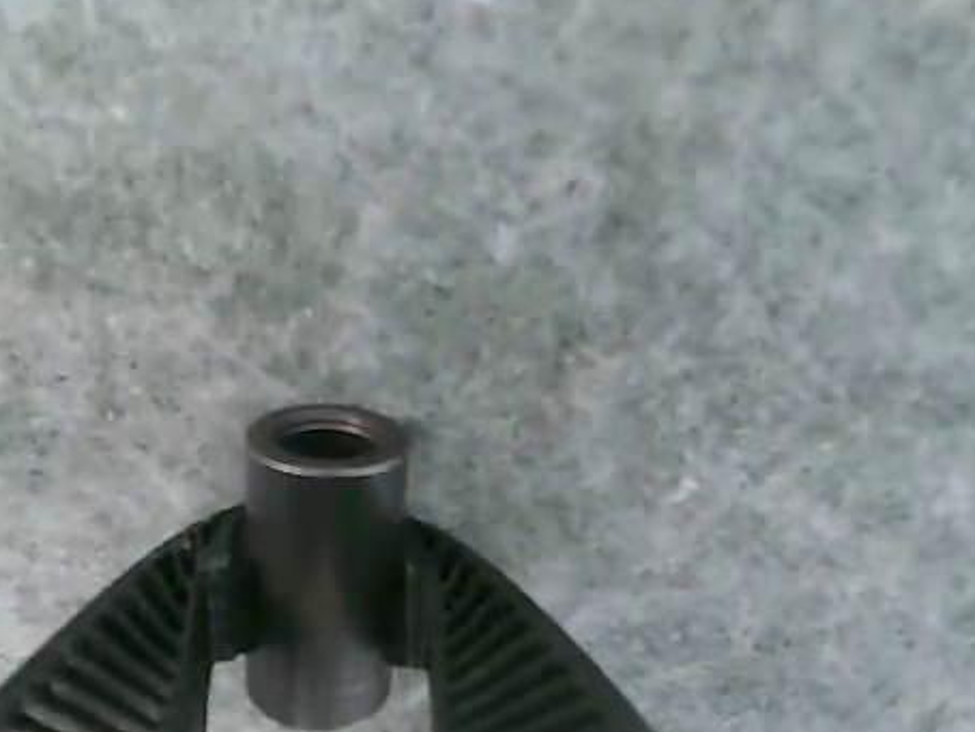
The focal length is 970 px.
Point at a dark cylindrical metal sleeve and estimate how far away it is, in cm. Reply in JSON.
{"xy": [323, 462], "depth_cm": 10.6}
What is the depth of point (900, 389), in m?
0.121
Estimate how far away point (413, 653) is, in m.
0.112
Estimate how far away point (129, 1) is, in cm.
10.7
